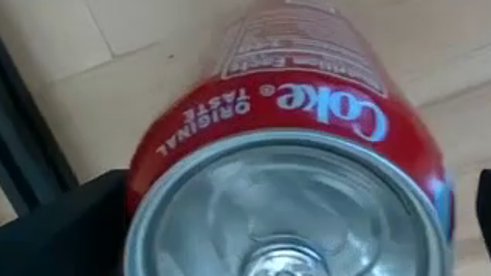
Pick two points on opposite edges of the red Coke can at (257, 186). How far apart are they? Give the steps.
Actual size: about 5.5 cm
Edge pixels: (127, 186), (449, 186)
Size in the image = 449 - 127 = 322 px
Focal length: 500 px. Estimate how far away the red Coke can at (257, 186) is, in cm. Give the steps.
Depth = focal length * actual size / size in the image = 500 * 5.5 / 322 = 8.5 cm
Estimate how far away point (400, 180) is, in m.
0.078
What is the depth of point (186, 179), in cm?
8.0
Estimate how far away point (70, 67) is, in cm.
20.7
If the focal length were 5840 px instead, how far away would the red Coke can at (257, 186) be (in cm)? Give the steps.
Depth = focal length * actual size / size in the image = 5840 * 5.5 / 322 = 99.8 cm
